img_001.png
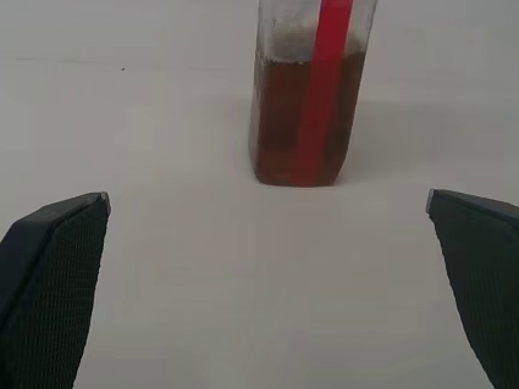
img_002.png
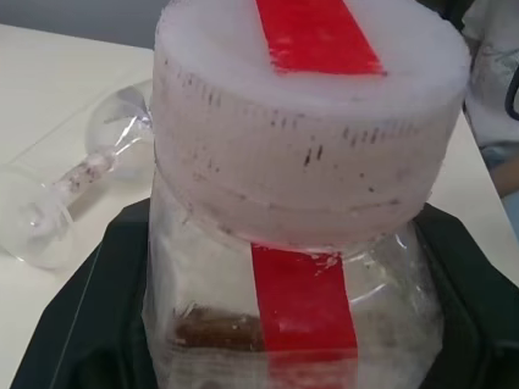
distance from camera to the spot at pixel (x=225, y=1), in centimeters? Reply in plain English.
The depth of the spot at pixel (x=225, y=1) is 6.6cm.
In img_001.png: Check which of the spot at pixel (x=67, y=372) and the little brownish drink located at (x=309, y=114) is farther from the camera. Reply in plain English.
Checking the spot at pixel (x=67, y=372) against the little brownish drink located at (x=309, y=114), the farther from the camera turns out to be the little brownish drink located at (x=309, y=114).
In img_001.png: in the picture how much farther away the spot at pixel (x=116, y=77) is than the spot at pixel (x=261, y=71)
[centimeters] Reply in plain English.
Along the optical axis, the spot at pixel (x=116, y=77) is offset behind the spot at pixel (x=261, y=71) by 10.6cm.
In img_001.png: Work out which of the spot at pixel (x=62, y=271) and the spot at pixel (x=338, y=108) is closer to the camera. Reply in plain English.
Of the spot at pixel (x=338, y=108) and the spot at pixel (x=62, y=271), the one nearer the lens is the spot at pixel (x=62, y=271).
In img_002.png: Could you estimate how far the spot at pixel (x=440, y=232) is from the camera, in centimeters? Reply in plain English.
The estimated depth of the spot at pixel (x=440, y=232) from the camera is 7.7cm.
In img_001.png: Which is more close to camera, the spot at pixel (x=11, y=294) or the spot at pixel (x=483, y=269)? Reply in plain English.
Of the spot at pixel (x=11, y=294) and the spot at pixel (x=483, y=269), the camera is closer to the spot at pixel (x=11, y=294).
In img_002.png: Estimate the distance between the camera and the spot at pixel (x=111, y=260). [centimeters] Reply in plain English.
The camera sees the spot at pixel (x=111, y=260) at a depth of 6.9cm.
